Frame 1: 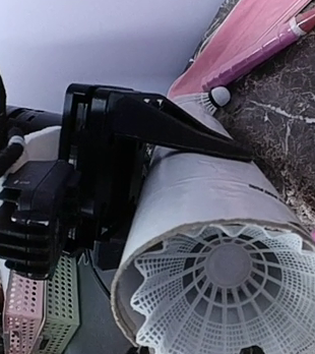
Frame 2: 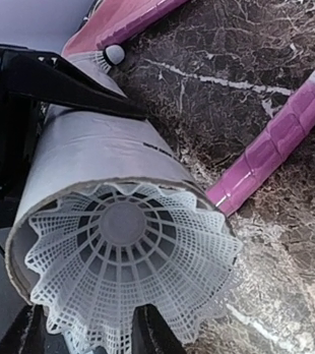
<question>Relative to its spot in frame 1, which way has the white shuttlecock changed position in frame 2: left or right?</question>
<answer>Left.</answer>
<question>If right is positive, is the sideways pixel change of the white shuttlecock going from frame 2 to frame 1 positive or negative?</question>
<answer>Positive.</answer>
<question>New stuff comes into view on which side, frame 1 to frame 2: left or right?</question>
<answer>Right.</answer>
